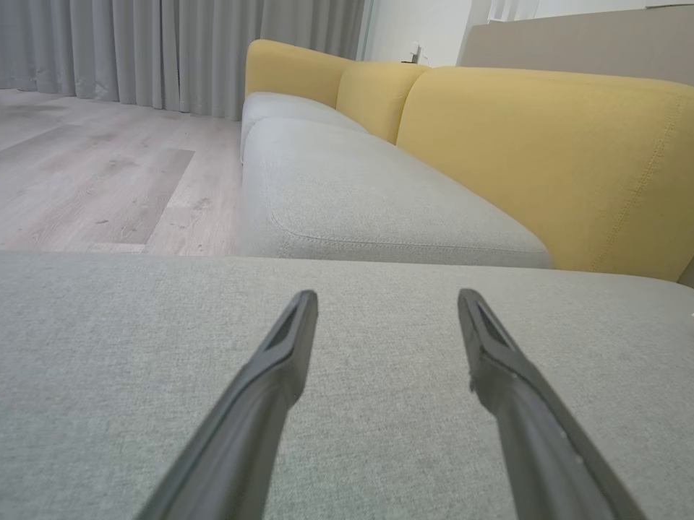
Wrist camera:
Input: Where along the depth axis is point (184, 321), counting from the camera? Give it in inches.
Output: 9
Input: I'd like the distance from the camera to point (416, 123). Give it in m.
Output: 1.37
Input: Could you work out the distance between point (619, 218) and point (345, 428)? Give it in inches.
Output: 26
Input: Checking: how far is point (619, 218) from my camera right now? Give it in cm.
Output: 59
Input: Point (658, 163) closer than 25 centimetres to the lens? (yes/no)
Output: No.
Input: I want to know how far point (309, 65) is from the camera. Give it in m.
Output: 2.48
